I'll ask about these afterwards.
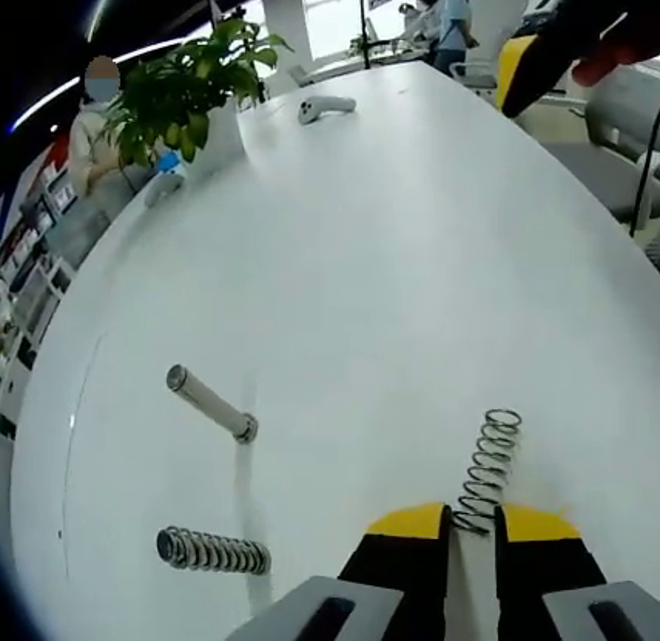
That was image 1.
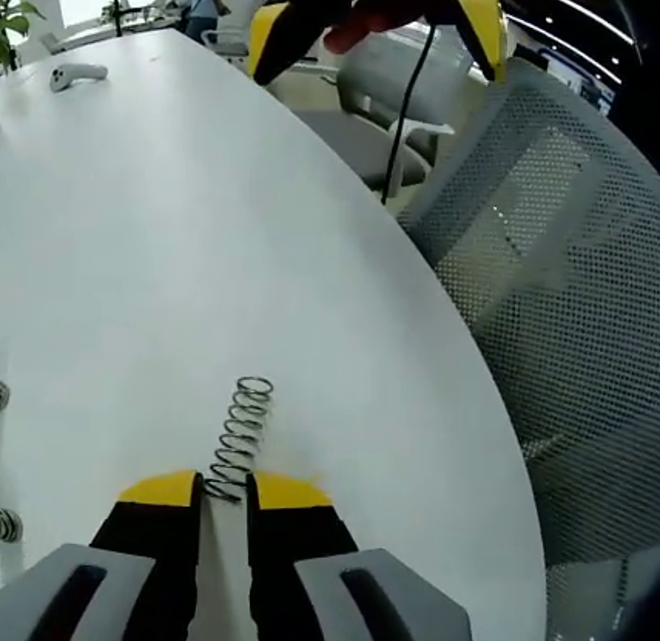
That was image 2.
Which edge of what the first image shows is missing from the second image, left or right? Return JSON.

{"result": "left"}

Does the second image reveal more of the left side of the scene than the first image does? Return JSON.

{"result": "no"}

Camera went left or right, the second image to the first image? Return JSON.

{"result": "left"}

